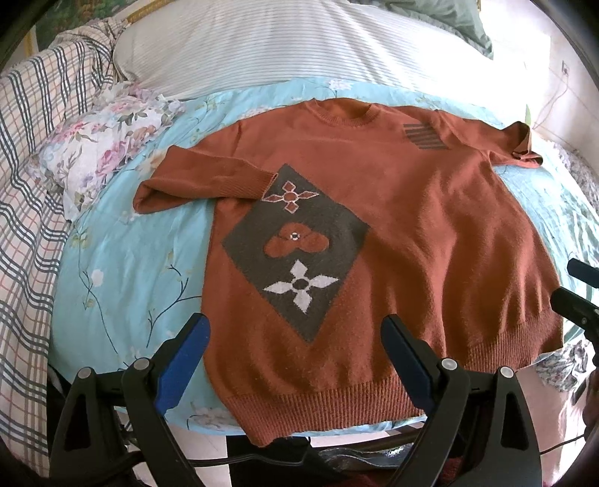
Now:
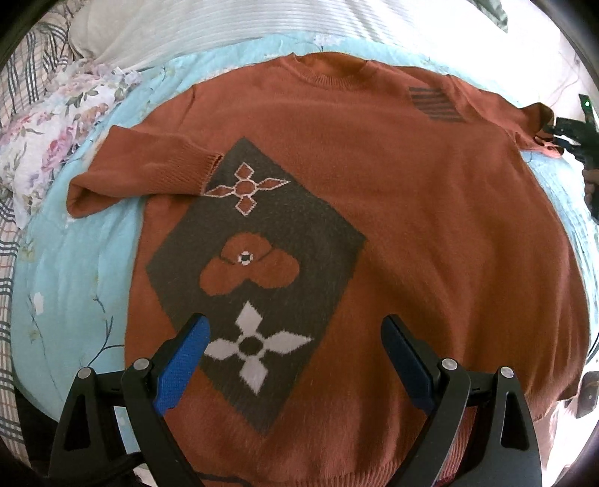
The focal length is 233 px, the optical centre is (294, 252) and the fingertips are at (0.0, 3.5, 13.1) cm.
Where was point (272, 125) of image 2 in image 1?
[304, 155]
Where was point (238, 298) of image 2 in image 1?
[292, 258]
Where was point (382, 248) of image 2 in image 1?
[380, 232]
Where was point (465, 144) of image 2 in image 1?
[445, 165]
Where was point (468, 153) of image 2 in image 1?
[447, 172]
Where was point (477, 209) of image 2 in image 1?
[451, 209]
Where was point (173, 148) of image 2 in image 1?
[236, 166]
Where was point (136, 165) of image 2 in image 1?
[203, 176]
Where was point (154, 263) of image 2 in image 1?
[228, 240]
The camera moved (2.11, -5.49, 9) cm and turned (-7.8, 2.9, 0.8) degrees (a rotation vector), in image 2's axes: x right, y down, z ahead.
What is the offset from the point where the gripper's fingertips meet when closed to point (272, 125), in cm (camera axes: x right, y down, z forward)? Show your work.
Same point in image 1: (304, 155)
Lens distortion: too large to triangulate
Depth by eye: about 21.5 cm
Right of the camera: about -2.4 cm
Down from the camera: about -13.2 cm
Offset = (right, down, depth) - fingertips = (-2.4, -13.2, 21.5) - (0.0, 3.5, 13.1) = (-2.4, -16.7, 8.4) cm
Between the fingers? no
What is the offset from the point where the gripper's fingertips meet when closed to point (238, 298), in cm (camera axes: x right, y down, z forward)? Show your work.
Same point in image 1: (292, 258)
Lens distortion: small
With the camera's turn undone = (292, 258) rotated by (7.8, -2.9, -0.8) degrees = (280, 226)
Parallax in y = 226 - 298 = -72 px
Pixels from centre = 226 - 252 = -26 px
Depth = (focal length * move down - pixels from centre * move ahead) / parallax = (233 * (-5.49) - (-26) * 9) / (-72) = (-1279.17 - (-234)) / (-72) = -1045.17 / (-72) = 14.5 cm
Right of the camera = (x - centre x) * depth / focal length = (238 - 294) * 14.5 / 233 = -3.5 cm
Down from the camera = (y - centre y) * depth / focal length = (298 - 252) * 14.5 / 233 = 2.9 cm
Offset = (right, down, depth) - fingertips = (-3.5, 2.9, 14.5) - (0.0, 3.5, 13.1) = (-3.5, -0.6, 1.4) cm
Between the fingers? no
